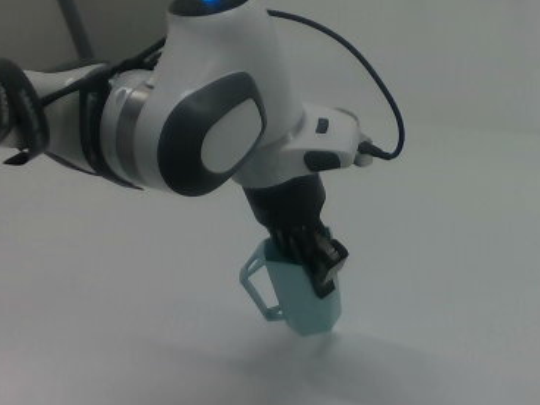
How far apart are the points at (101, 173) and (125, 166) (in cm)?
4.6
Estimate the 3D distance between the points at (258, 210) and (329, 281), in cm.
13.5
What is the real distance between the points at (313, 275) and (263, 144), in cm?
18.9
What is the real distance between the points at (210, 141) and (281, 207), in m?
0.156
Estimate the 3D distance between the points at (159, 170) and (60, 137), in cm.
10.5
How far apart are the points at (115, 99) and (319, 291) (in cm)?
33.1
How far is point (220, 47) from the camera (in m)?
0.713
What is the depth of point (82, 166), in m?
0.746
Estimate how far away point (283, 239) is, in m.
0.909
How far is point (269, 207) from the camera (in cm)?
83.6
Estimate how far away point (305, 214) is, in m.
0.849
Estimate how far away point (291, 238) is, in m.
0.876
